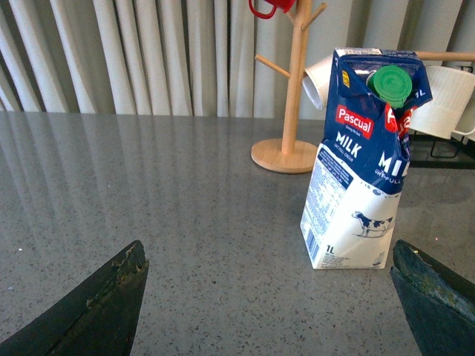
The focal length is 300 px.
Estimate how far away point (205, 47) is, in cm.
64.6
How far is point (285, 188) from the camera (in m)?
0.44
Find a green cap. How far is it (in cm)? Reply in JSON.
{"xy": [391, 83], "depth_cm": 21.9}
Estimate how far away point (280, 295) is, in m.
0.27
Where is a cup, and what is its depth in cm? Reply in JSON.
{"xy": [436, 119], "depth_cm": 44.6}
